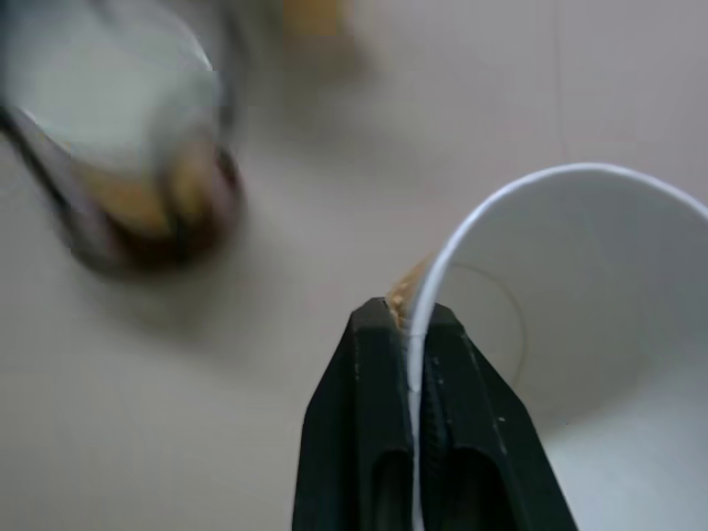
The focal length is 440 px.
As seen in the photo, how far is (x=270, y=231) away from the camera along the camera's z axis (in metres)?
0.265

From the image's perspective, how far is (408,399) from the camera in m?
0.065

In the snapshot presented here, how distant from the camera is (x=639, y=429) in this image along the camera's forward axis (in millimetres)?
113

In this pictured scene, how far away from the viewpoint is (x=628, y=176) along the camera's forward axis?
7.8cm

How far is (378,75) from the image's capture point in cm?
33.8

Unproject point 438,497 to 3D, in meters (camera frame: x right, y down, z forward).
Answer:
(0.013, 0.032, 0.061)

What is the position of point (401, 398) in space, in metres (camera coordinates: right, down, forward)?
(0.007, 0.018, 0.060)

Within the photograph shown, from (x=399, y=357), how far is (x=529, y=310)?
0.267 feet

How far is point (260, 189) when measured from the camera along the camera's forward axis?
272 mm

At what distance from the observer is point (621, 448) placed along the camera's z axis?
0.375 ft

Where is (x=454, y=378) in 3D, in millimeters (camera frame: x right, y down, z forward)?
(16, 16, 64)

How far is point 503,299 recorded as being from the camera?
134 mm

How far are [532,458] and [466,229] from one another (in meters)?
0.038

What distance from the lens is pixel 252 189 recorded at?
270mm

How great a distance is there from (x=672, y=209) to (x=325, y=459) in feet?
0.258

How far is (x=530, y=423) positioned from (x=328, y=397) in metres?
0.029
